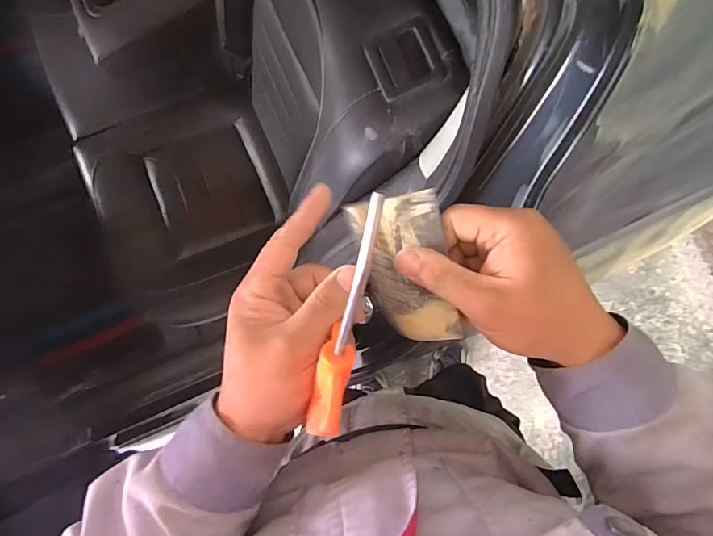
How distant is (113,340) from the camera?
1.313 metres

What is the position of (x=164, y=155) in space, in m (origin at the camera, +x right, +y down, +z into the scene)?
(-0.439, -0.257, 1.043)

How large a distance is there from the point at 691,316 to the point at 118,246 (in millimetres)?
1539

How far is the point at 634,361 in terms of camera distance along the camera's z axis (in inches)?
10.65

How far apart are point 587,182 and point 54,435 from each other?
1312 mm

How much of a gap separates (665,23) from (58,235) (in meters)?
1.384

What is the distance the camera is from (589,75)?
0.356m

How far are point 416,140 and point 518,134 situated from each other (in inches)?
4.17

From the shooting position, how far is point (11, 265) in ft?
3.776

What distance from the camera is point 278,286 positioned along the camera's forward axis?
0.300 m

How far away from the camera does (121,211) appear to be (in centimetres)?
104.6

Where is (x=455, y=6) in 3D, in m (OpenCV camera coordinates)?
(0.099, -0.263, 0.460)

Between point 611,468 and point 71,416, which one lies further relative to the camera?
point 71,416

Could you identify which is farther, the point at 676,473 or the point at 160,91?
the point at 160,91

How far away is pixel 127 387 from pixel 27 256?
0.434 meters

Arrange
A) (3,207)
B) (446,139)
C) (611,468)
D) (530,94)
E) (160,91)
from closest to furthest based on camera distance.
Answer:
(611,468) < (530,94) < (446,139) < (160,91) < (3,207)

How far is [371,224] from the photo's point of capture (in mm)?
204

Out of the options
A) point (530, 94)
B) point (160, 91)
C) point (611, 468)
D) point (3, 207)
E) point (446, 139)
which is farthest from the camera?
point (3, 207)

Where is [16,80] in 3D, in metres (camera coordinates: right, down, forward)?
(-0.903, -0.498, 1.214)

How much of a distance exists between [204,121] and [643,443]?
3.343ft

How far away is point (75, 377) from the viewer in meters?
1.226

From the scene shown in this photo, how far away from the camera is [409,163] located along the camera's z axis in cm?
51.2

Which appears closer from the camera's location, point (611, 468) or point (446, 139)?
point (611, 468)
